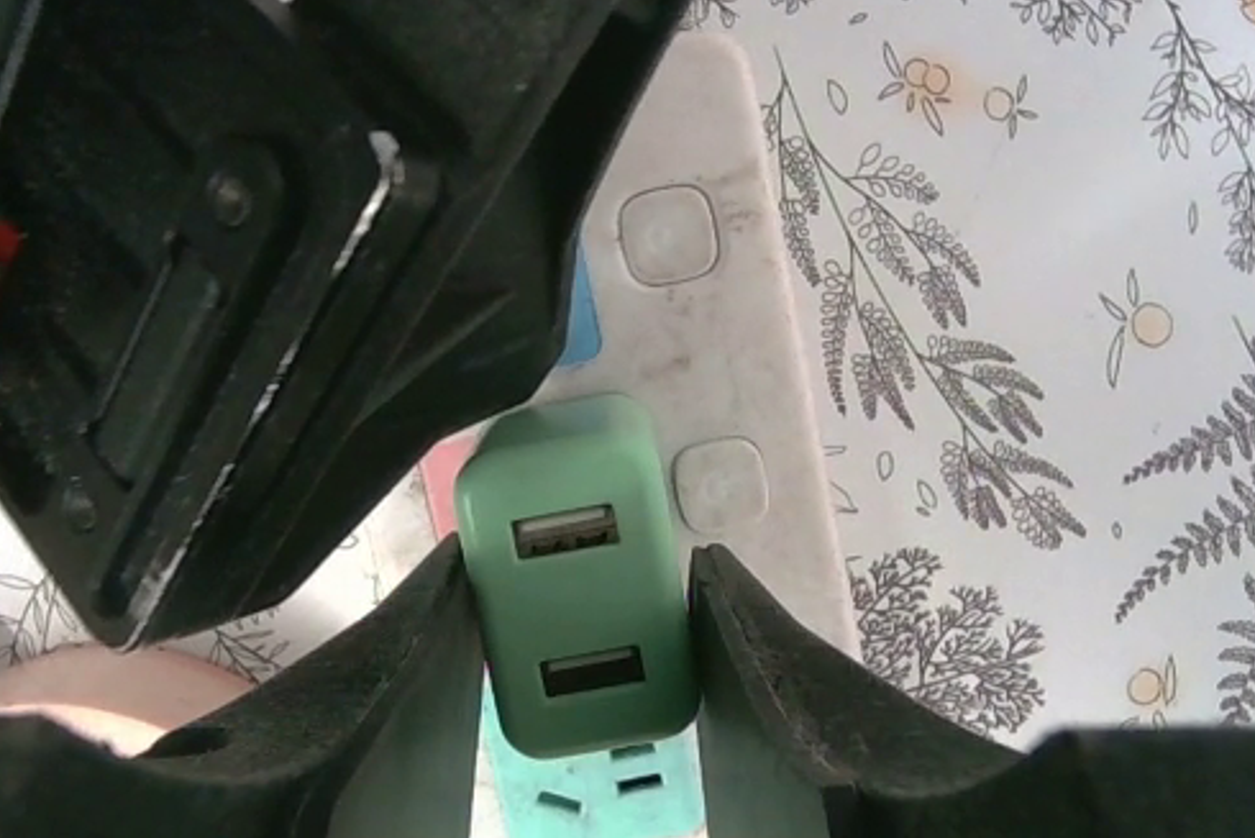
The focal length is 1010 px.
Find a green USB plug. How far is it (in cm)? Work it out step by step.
Position in the image: (559, 493)
Opposite edges: (478, 595), (674, 558)
Size in pixels = √((674 - 478)² + (595 - 558)²) = 199 px
True size ≈ 2.5 cm
Distance from the camera = focal length · true size / size in pixels = 1010 · 2.5 / 199 = 12.7 cm
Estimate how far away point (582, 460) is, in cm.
12.4
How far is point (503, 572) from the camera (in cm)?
12.6
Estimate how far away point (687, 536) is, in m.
0.167
